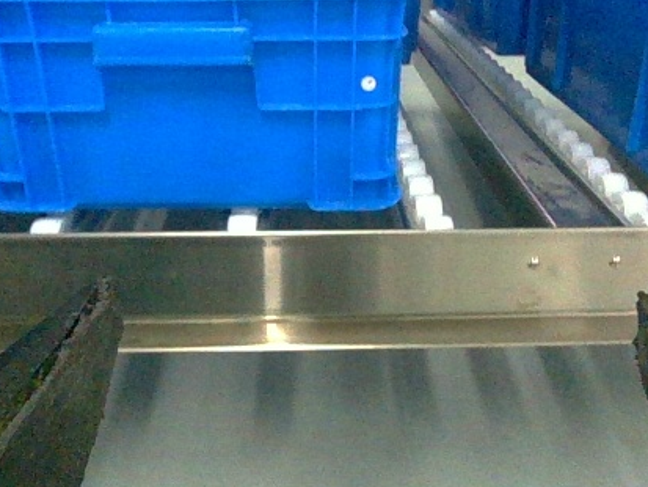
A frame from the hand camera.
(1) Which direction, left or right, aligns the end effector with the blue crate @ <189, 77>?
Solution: left
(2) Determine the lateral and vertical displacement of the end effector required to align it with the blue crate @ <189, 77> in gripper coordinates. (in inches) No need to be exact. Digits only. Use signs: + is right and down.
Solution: -4, 4
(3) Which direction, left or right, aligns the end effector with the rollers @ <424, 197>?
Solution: right
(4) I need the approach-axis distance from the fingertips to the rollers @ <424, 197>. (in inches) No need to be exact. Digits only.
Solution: 14
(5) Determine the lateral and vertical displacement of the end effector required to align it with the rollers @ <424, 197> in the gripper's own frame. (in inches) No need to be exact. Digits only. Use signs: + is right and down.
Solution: 3, 8
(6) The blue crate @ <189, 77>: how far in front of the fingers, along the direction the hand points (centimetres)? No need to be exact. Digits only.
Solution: 32
